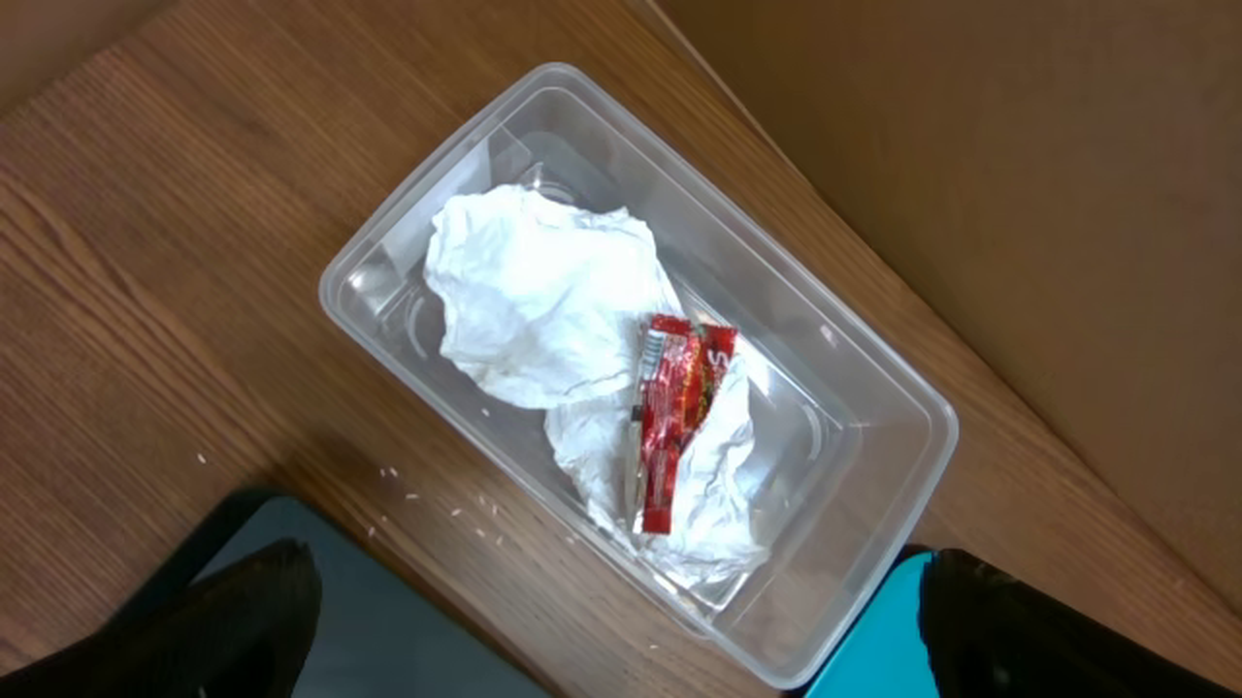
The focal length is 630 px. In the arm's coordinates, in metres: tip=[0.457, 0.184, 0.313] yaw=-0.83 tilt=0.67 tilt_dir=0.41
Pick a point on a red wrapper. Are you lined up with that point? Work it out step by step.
Red wrapper: at (687, 349)
Going straight down, the gripper lands at: (495, 485)
Offset right in the image: about 0.114 m
Offset up in the image: about 0.087 m
Image right, in the arm's axes = (cos(yaw), sin(yaw)) = (cos(-0.83), sin(-0.83)) = (0.675, -0.738)
Image up, in the arm's axes = (-sin(yaw), cos(yaw)) = (0.738, 0.675)
Move = offset right * image right + offset up * image up = 0.114 * (0.675, -0.738) + 0.087 * (0.738, 0.675) = (0.141, -0.025) m
Target = tip + move = (0.457, 0.184) + (0.141, -0.025) = (0.598, 0.159) m
Length of the move = sqrt(0.141^2 + (-0.025)^2) = 0.143 m
Lined up (within 0.02 m)? 0.143 >= 0.02, so no
